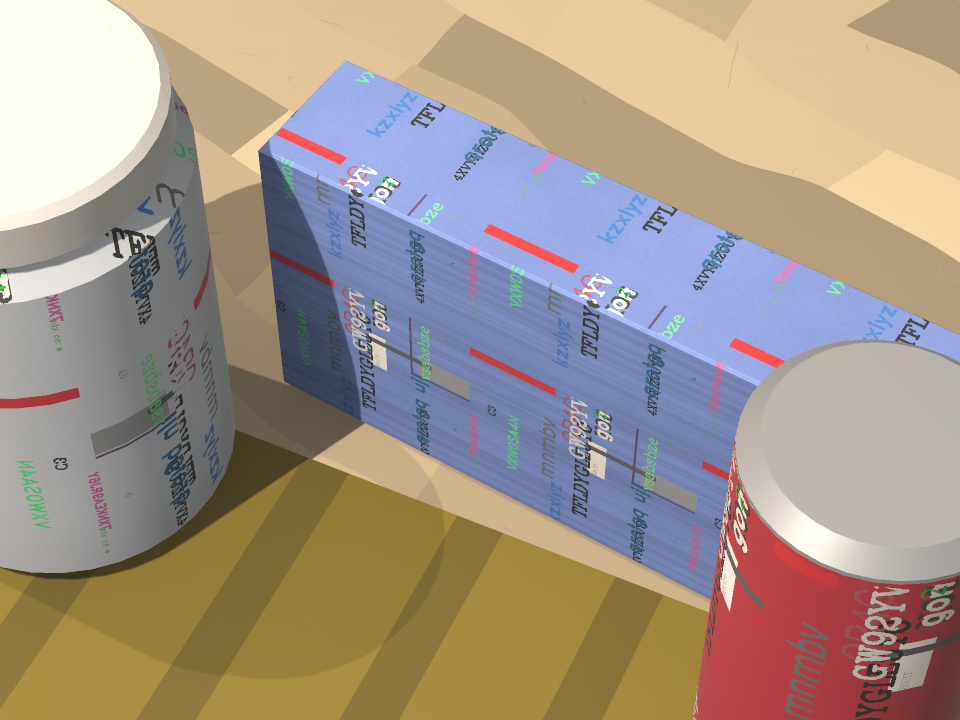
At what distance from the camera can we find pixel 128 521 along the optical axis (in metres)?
0.512

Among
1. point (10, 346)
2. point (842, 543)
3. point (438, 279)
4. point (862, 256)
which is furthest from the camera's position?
point (862, 256)

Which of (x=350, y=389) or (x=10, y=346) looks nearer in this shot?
(x=10, y=346)

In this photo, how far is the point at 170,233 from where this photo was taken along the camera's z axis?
1.513 feet

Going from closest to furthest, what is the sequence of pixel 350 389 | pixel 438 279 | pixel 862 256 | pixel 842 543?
1. pixel 842 543
2. pixel 438 279
3. pixel 350 389
4. pixel 862 256

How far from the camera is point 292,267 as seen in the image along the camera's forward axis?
0.523m

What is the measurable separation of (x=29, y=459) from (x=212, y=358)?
5.0cm

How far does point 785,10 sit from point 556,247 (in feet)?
0.679

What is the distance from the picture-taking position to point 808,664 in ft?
1.306

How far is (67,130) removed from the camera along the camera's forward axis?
44.7 centimetres

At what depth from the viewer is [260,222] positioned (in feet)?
1.970

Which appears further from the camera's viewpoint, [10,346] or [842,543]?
[10,346]

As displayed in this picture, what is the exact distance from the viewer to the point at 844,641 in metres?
0.388

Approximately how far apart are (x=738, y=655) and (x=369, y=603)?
0.131m

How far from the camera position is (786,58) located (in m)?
0.641

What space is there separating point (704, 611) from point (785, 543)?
0.146 meters

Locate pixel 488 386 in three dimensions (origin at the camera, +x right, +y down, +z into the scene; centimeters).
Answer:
(0.2, 0.6, 51.2)

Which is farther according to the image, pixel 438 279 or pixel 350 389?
pixel 350 389

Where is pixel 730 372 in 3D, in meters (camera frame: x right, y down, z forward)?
(0.052, 0.003, 0.457)

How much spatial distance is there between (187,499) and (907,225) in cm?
21.3

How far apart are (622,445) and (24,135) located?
0.150 metres

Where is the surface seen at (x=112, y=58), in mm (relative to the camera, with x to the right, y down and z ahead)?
(-77, -63, 460)

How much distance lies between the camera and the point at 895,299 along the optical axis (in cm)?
58.3
